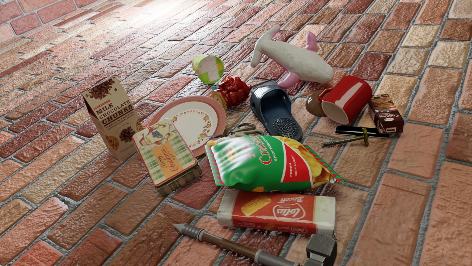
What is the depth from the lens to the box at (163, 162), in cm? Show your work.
Edge pixels: (151, 125), (182, 185)
Actual size across the view ≈ 16.7 cm
Apparent size = √((182 − 151)² + (185 − 125)²) = 68 px
Focal length ≈ 340 px
Distance from the camera = focal length × actual size ÷ apparent size = 340 × 16.7 ÷ 68 = 83.5 cm
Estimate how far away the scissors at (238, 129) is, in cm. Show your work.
Edge pixels: (203, 137), (263, 132)
Actual size across the view ≈ 15.7 cm
Apparent size = √((263 − 203)² + (137 − 132)²) = 60 px
Distance from the camera = focal length × actual size ÷ apparent size = 340 × 15.7 ÷ 60 = 89.0 cm
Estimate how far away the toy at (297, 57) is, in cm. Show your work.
Edge pixels: (250, 65), (329, 65)
Actual size across the view ≈ 24.8 cm
Apparent size = 329 − 250 = 79 px
Distance from the camera = focal length × actual size ÷ apparent size = 340 × 24.8 ÷ 79 = 106.7 cm
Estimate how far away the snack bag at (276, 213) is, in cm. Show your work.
Edge pixels: (218, 207), (336, 217)
Actual size across the view ≈ 22.8 cm
Apparent size = √((336 − 218)² + (217 − 207)²) = 118 px
Distance from the camera = focal length × actual size ÷ apparent size = 340 × 22.8 ÷ 118 = 65.7 cm
